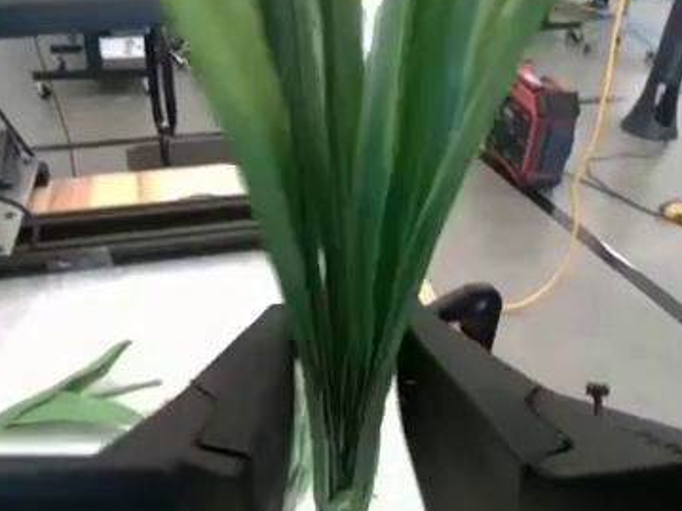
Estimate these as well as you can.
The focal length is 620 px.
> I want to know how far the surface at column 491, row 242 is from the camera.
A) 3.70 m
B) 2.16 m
B) 2.16 m
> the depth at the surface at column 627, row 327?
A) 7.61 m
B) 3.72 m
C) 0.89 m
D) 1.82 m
D) 1.82 m
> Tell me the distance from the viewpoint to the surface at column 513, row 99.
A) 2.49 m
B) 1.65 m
A) 2.49 m
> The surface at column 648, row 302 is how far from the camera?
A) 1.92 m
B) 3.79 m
A) 1.92 m
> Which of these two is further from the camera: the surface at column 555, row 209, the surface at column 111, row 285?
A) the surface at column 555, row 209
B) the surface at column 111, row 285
A) the surface at column 555, row 209
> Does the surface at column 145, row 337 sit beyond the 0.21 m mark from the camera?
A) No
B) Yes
B) Yes
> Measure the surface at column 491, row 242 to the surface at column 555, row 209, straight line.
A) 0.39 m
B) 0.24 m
A) 0.39 m
